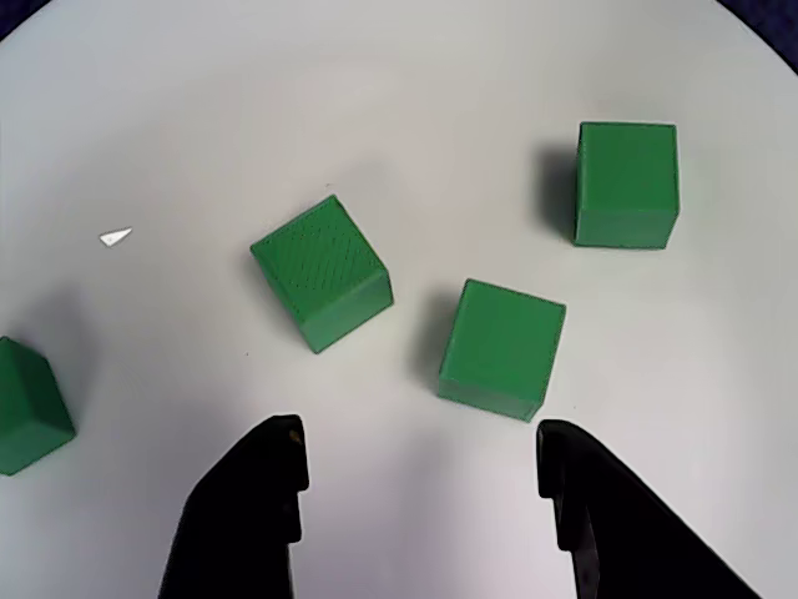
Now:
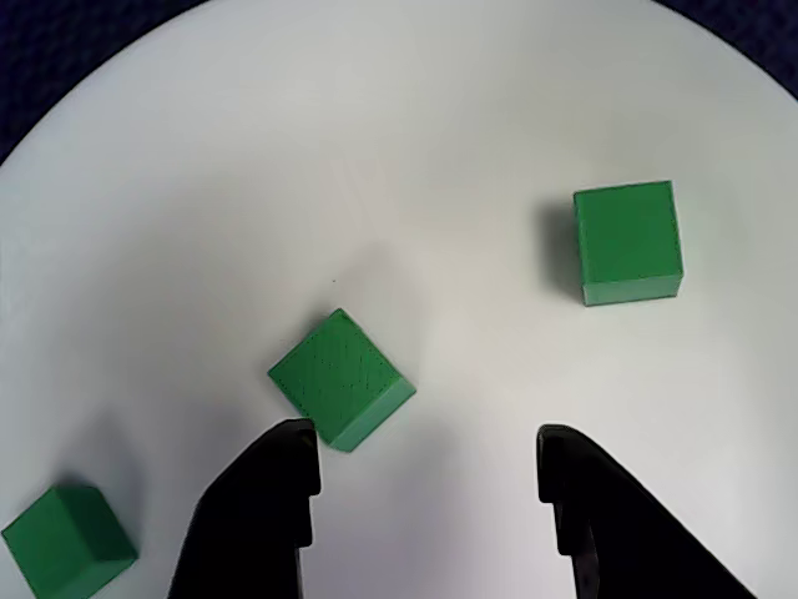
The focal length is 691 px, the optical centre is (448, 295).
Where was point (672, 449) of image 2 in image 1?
[648, 396]
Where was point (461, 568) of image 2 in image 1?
[416, 492]
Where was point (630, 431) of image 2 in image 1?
[607, 370]
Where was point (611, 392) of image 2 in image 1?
[591, 329]
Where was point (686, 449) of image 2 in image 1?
[662, 398]
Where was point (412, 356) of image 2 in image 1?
[395, 265]
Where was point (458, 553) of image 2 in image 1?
[414, 475]
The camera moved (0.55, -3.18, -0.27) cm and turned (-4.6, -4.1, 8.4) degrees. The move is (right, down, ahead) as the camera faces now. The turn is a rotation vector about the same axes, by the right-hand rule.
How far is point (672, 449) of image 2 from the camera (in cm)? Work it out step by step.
Same point in image 1: (648, 396)
Lens distortion: too large to triangulate
Depth by eye ≈ 14.6 cm
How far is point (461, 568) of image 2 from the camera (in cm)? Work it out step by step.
Same point in image 1: (416, 492)
Lens distortion: too large to triangulate
Depth by eye ≈ 14.5 cm
